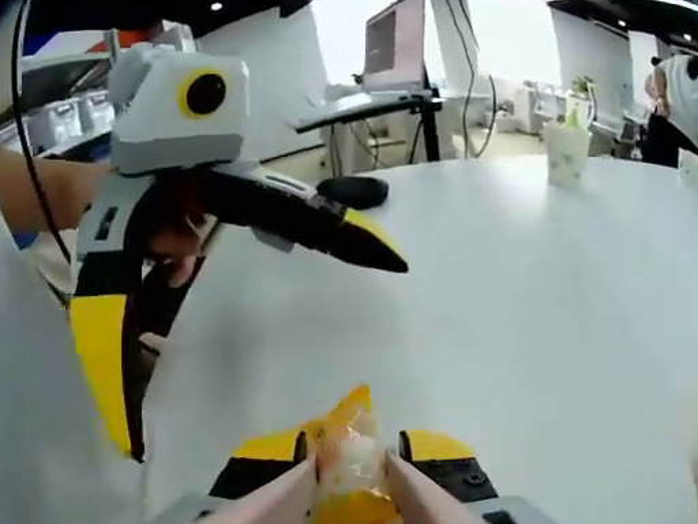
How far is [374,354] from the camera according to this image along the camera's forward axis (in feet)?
0.561

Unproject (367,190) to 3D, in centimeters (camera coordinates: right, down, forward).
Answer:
(2.2, -8.6, 34.0)

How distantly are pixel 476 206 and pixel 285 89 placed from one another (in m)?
4.094

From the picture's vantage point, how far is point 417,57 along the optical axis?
0.442 meters

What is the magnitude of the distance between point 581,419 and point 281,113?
434.9cm

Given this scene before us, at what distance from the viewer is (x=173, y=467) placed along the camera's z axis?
0.122 m

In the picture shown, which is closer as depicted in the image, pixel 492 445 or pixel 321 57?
pixel 492 445

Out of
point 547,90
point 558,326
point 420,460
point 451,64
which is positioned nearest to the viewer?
point 420,460

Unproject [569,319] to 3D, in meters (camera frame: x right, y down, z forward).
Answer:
(0.151, 0.034, 0.153)

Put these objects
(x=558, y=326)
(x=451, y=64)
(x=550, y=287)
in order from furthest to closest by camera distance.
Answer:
(x=451, y=64) > (x=550, y=287) > (x=558, y=326)

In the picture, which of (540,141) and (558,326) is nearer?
(558,326)

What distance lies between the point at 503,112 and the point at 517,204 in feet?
14.310

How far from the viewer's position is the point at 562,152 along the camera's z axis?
28.8cm

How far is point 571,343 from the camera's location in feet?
0.454

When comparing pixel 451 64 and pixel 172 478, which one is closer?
pixel 172 478

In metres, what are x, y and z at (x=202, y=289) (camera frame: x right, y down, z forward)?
(-0.154, 0.026, 0.275)

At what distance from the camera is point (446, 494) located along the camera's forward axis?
51mm

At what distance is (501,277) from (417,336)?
3.37 inches

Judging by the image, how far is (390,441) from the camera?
0.404 feet

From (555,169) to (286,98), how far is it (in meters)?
4.079

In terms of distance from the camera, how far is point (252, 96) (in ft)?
11.405

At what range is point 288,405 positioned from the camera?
15.1 cm

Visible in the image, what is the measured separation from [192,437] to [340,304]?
0.142 metres
